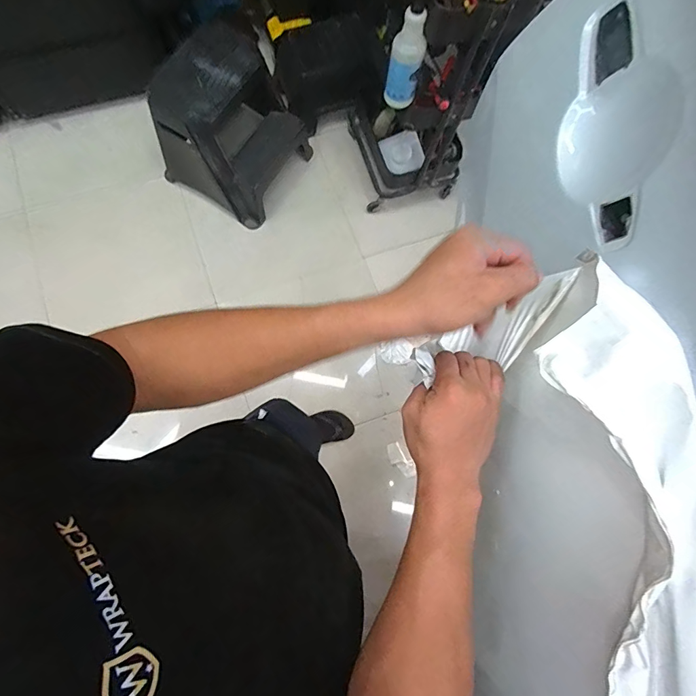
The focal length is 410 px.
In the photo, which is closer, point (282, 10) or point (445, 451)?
point (445, 451)

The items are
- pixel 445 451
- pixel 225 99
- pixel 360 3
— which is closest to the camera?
pixel 445 451

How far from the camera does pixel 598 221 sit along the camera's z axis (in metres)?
0.408

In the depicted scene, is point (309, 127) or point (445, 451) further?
point (309, 127)

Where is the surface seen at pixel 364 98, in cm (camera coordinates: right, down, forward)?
(6.1, -103.8, 171.3)

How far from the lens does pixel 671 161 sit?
36.5 cm

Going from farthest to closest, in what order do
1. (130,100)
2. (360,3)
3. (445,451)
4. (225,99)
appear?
(130,100)
(360,3)
(225,99)
(445,451)

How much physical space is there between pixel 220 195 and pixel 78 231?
0.766 m

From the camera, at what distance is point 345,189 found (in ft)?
5.632

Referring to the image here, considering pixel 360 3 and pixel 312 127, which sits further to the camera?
pixel 312 127

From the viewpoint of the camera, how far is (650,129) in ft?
1.263

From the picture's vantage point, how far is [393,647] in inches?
12.05

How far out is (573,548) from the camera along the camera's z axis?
629 millimetres

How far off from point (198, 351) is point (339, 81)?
5.654 feet

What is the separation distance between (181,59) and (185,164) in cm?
34.5

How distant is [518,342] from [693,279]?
0.143 metres

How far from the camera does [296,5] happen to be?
174.9 centimetres

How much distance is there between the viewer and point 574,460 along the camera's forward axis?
2.255 ft

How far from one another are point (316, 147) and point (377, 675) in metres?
1.851

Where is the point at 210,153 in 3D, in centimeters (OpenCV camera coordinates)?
(-49.9, -69.9, 143.8)

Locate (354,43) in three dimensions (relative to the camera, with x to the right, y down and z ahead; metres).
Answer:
(0.017, -1.165, 1.579)

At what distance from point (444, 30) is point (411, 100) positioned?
188 mm

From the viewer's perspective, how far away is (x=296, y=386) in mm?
1496
